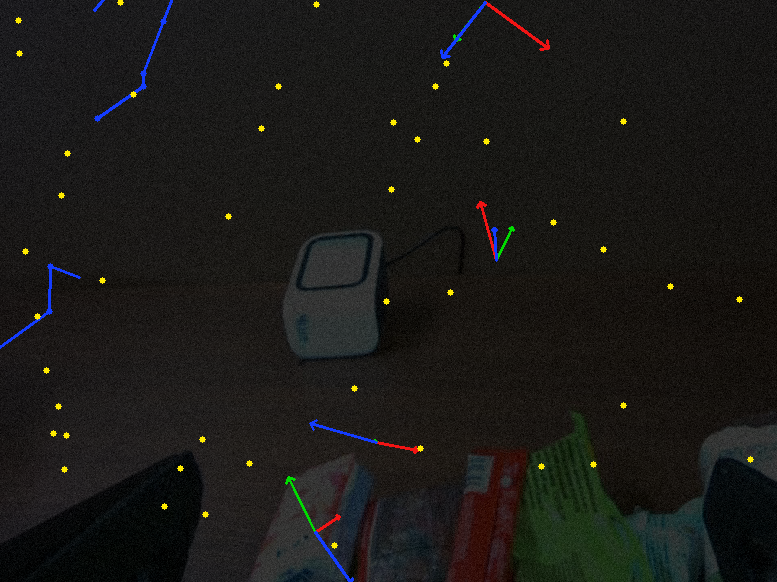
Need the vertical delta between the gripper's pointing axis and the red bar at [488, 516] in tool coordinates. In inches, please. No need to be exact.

6 inches down

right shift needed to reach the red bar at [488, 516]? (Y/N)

Y

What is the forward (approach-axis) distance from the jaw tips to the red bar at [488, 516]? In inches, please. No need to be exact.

approximately 5 inches

